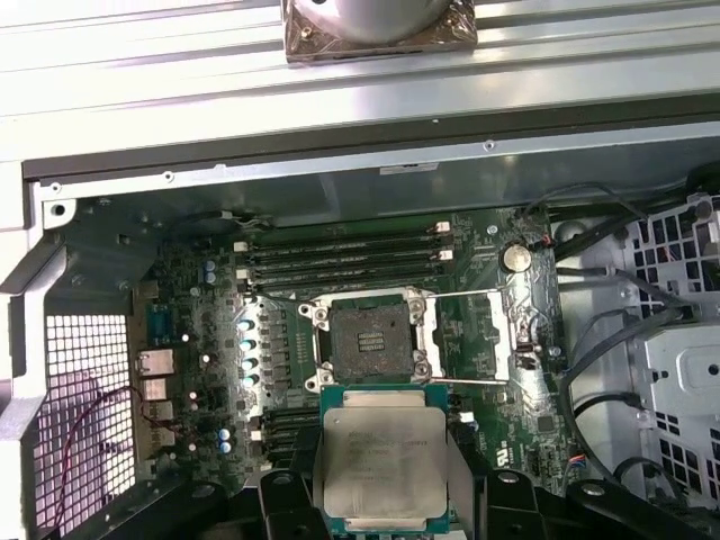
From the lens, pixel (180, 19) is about 37.5 cm away.
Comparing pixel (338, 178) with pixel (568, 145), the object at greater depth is pixel (338, 178).
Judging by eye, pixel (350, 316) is 33.0 cm from the camera.
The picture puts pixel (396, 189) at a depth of 26.5 cm.
